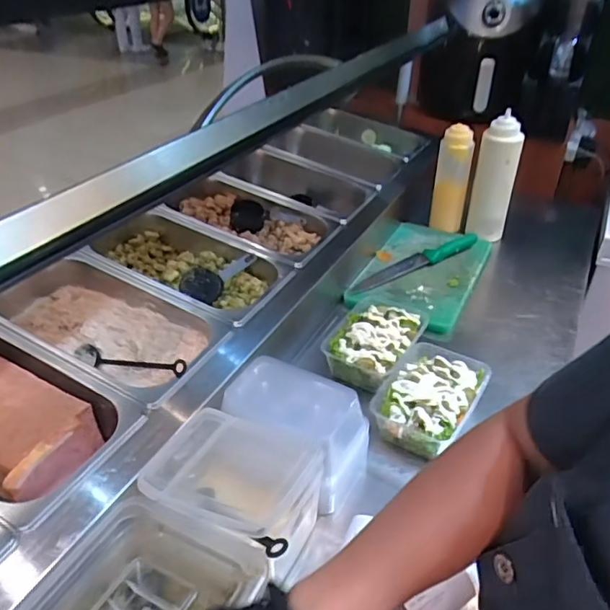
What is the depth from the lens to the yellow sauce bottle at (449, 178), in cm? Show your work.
Opposite edges: (461, 123), (442, 230)
True span across the view ≈ 23.5 cm
Apparent span = sqrt((461 - 442)^2 + (230 - 123)^2) = 109 px
Focal length ≈ 540 px
Depth = focal length * true span / apparent span = 540 * 23.5 / 109 = 116.4 cm
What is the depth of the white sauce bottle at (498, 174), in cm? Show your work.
Opposite edges: (509, 108), (479, 237)
True span across the view ≈ 28.0 cm
Apparent span = sqrt((509 - 479)^2 + (237 - 108)^2) = 132 px
Depth = focal length * true span / apparent span = 540 * 28.0 / 132 = 114.5 cm
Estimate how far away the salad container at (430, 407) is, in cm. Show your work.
Opposite edges: (454, 351), (398, 446)
True span across the view ≈ 15.1 cm
Apparent span = sqrt((454 - 398)^2 + (446 - 351)^2) = 110 px
Depth = focal length * true span / apparent span = 540 * 15.1 / 110 = 74.1 cm
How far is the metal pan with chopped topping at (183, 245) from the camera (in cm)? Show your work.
Opposite edges: (107, 232), (269, 300)
True span across the view ≈ 28.1 cm
Apparent span = sqrt((269 - 107)^2 + (300 - 232)^2) = 176 px
Depth = focal length * true span / apparent span = 540 * 28.1 / 176 = 86.2 cm
